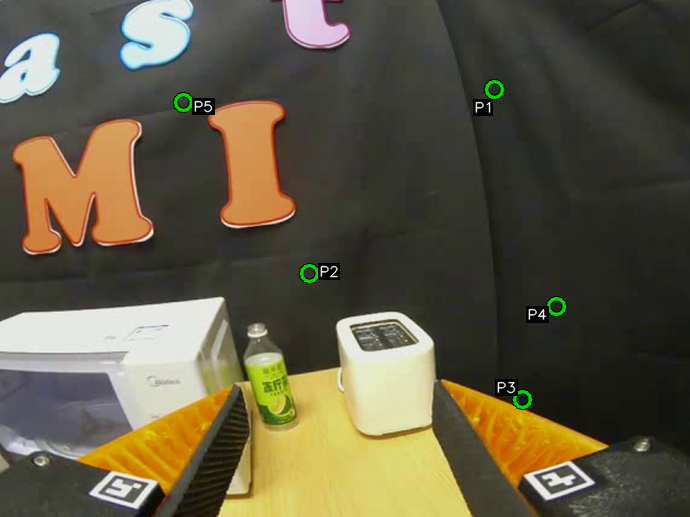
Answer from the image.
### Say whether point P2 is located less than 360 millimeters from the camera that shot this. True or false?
False.

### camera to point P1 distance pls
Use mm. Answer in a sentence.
Point P1 sits 836 millimeters from the camera.

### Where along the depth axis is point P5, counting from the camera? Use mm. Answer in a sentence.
The picture puts point P5 at a depth of 757 millimeters.

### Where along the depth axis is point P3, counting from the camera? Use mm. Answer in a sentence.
Along the camera's viewing axis, point P3 is 872 millimeters out.

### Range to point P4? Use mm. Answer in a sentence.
Point P4 sits 769 millimeters from the camera.

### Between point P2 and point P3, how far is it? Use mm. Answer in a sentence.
The vector from point P3 to point P2 has a length of 662 millimeters.

